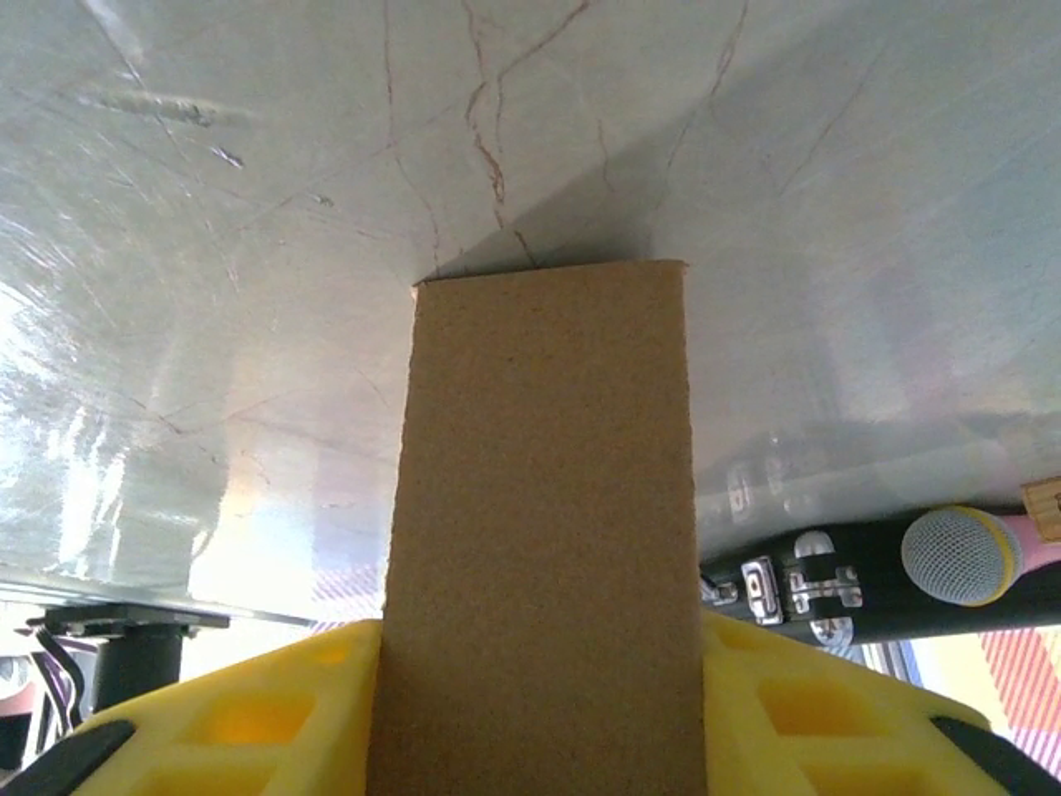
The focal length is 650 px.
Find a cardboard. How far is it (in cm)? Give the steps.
Pixel: (539, 662)
Edge pixels: (393, 529), (693, 529)
Apparent span = 693 - 393 = 300 px
Actual span: about 3.8 cm
Depth = focal length * actual span / apparent span = 650 * 3.8 / 300 = 8.2 cm
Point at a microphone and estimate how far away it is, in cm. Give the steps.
Pixel: (964, 554)
Edge pixels: (972, 605), (986, 513)
Apparent span = sqrt((986 - 972)^2 + (605 - 513)^2) = 93 px
Actual span: about 4.8 cm
Depth = focal length * actual span / apparent span = 650 * 4.8 / 93 = 33.5 cm
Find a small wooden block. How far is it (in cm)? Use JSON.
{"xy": [1045, 493], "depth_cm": 30.7}
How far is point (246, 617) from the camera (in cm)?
63.6
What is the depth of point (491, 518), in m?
0.082
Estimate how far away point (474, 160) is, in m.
0.078
